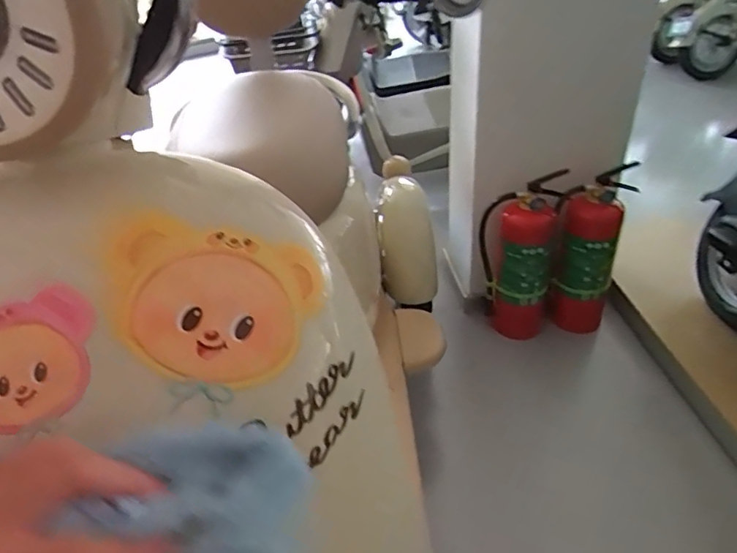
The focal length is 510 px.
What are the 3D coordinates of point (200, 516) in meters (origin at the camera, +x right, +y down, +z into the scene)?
(-0.081, 0.115, 0.245)

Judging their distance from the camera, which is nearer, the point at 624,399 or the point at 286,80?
the point at 286,80

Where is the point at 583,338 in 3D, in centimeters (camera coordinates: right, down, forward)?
(54.7, 15.7, 130.1)

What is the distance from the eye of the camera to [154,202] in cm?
31.6

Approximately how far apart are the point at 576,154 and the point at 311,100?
67.2cm

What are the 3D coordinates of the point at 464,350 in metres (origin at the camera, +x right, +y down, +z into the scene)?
(0.265, 0.205, 1.410)

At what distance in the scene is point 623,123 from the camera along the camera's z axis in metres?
1.122

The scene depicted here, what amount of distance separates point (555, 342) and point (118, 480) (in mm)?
1240

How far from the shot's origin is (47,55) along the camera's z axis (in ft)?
0.792

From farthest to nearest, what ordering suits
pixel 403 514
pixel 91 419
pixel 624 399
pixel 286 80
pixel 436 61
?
pixel 436 61, pixel 624 399, pixel 286 80, pixel 403 514, pixel 91 419

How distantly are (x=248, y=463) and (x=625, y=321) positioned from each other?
1.227 m

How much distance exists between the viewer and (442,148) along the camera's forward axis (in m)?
1.660

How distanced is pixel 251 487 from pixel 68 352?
0.401 feet

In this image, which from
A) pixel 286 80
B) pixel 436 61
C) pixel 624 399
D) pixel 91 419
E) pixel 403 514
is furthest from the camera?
pixel 436 61

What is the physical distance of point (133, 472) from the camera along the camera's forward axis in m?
0.251

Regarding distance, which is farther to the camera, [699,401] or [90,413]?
[699,401]

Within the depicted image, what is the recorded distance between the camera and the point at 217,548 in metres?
0.238

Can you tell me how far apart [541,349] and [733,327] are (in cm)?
44.3

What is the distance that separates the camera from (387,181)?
4.322 ft

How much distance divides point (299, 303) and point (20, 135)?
16.8cm

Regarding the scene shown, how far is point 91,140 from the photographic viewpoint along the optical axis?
32.4 centimetres

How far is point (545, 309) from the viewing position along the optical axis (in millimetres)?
1316

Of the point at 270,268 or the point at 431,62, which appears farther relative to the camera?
the point at 431,62
